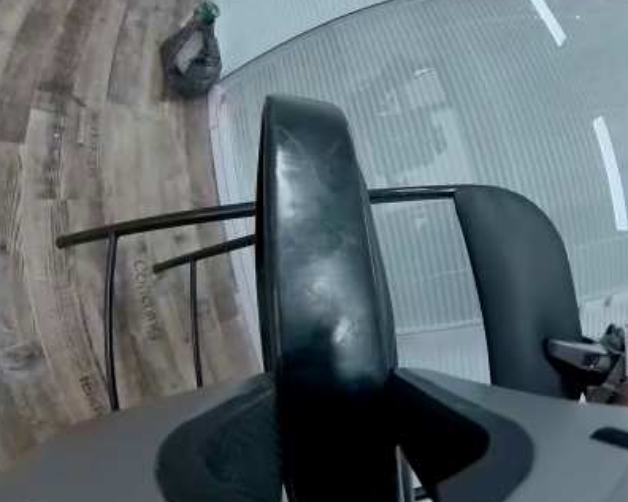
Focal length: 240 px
The spot at (x=227, y=311) vs the spot at (x=194, y=323): is the first one nearer the camera? (Y/N)
N
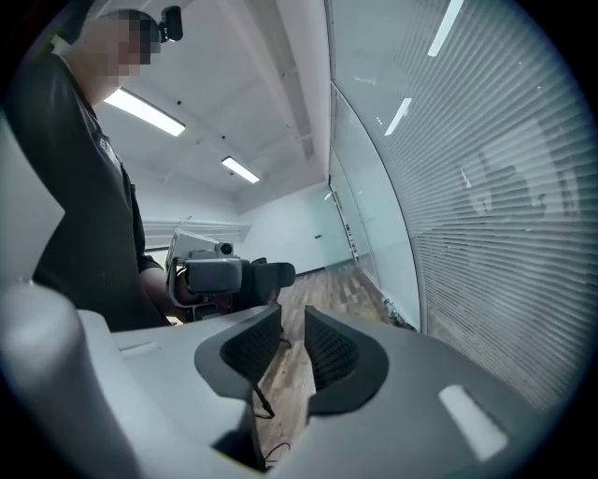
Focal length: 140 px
The spot at (x=273, y=181) vs the spot at (x=222, y=124): is the first one nearer the camera? (Y/N)
N
